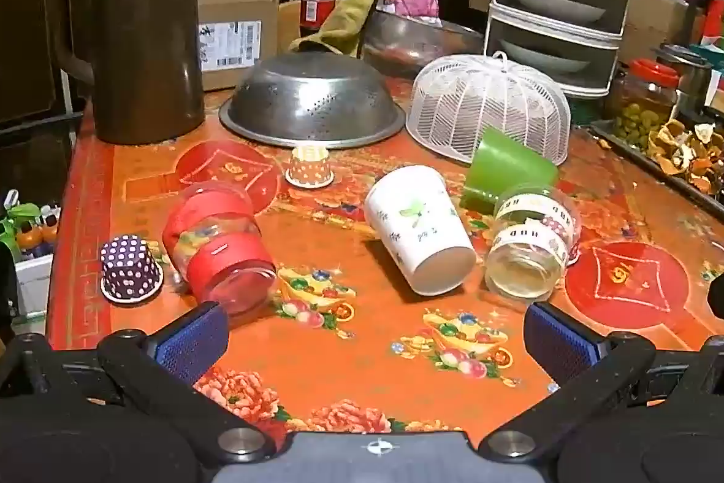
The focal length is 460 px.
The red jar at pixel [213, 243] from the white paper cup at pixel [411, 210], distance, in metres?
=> 0.13
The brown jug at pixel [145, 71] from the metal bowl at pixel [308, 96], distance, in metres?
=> 0.20
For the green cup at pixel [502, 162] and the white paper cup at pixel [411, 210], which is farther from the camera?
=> green cup
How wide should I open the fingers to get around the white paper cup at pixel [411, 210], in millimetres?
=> 52
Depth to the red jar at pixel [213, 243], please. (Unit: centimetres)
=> 27
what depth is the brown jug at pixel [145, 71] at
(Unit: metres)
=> 0.47
